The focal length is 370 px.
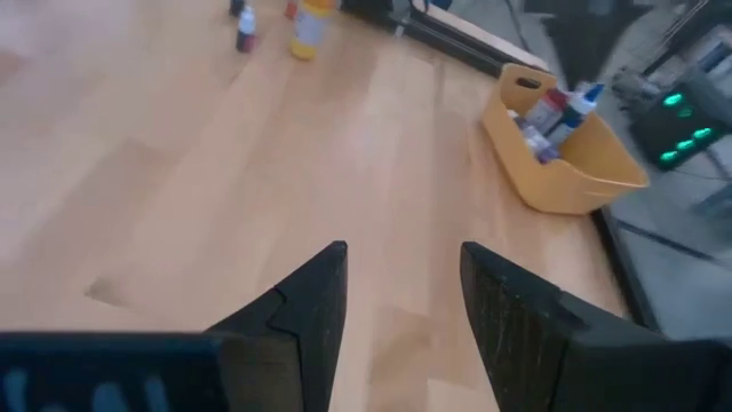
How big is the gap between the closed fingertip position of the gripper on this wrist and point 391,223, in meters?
0.235

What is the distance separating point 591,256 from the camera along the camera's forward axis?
1.403 ft

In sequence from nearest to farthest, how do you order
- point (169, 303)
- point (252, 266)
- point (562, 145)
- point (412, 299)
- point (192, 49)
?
1. point (169, 303)
2. point (252, 266)
3. point (412, 299)
4. point (192, 49)
5. point (562, 145)

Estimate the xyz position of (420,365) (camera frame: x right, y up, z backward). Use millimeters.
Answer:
(40, -118, -271)

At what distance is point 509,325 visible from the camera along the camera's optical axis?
77 mm

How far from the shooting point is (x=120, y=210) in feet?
0.843

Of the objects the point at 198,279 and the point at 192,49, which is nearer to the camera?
the point at 198,279

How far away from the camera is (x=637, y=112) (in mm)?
3056

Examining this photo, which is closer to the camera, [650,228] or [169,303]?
[169,303]

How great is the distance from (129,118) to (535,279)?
0.336 meters

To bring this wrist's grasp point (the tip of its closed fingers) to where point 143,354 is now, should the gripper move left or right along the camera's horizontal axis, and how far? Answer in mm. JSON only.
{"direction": "left", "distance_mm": 32}

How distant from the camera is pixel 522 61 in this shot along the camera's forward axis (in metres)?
0.681

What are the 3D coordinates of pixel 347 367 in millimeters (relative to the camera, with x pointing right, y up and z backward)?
(-12, -111, -250)

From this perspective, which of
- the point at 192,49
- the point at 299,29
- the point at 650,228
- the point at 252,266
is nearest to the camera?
the point at 252,266

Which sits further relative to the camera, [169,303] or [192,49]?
[192,49]

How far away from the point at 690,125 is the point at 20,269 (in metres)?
3.440

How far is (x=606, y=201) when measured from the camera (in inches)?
16.96

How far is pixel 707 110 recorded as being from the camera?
8.170ft

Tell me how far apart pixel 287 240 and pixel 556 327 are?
24.9 cm

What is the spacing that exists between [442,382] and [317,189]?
186 millimetres

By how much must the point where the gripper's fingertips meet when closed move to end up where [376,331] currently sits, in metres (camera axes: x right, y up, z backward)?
(-0.002, -0.076, -0.165)

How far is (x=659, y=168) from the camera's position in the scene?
2727 mm

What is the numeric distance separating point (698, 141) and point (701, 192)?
0.428 meters

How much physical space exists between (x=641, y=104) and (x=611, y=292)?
347.8cm

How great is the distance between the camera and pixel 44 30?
32.8 cm

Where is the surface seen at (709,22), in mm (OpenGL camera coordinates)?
(2678, 1410, -2872)

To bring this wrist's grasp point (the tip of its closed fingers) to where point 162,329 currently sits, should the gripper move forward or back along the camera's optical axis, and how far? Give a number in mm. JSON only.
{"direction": "forward", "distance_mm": 114}
